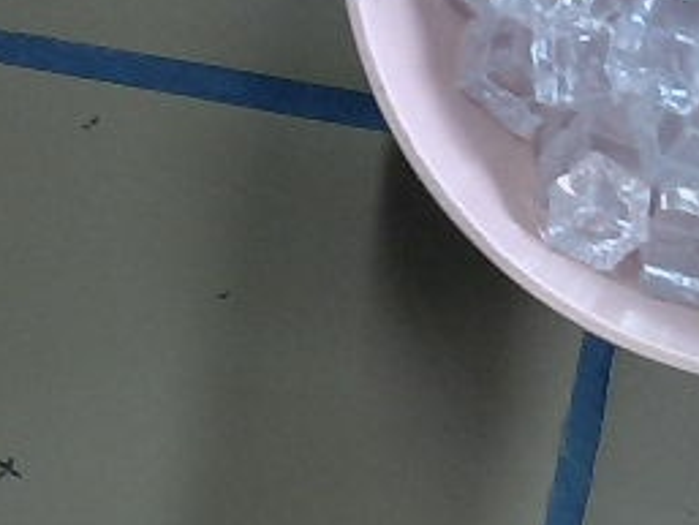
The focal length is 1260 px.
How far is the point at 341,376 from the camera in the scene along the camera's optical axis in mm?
366

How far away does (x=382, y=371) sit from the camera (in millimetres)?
363

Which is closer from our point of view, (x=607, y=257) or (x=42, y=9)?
(x=607, y=257)

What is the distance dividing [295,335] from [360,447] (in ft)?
0.124

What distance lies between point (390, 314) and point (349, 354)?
0.056 feet

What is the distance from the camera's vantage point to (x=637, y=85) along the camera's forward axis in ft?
0.947

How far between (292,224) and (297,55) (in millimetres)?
49

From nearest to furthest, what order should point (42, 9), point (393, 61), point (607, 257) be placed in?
1. point (393, 61)
2. point (607, 257)
3. point (42, 9)

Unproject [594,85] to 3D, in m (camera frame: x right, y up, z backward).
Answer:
(0.058, 0.042, -0.294)

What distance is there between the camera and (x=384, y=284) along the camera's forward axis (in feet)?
1.193

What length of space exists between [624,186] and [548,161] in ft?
0.067

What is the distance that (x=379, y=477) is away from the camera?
0.363m

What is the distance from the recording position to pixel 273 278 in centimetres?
37.1

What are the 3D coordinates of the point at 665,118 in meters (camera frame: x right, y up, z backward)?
(0.073, 0.033, -0.287)

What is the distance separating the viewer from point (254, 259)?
0.372m

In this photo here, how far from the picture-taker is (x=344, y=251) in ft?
1.201

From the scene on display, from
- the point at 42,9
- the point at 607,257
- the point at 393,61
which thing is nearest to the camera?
the point at 393,61

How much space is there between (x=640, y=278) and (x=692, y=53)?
53 mm

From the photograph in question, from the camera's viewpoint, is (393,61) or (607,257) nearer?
(393,61)

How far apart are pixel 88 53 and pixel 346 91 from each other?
80 mm

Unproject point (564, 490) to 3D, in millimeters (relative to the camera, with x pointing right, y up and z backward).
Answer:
(61, -65, -352)

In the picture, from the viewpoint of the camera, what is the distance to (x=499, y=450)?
0.356 meters
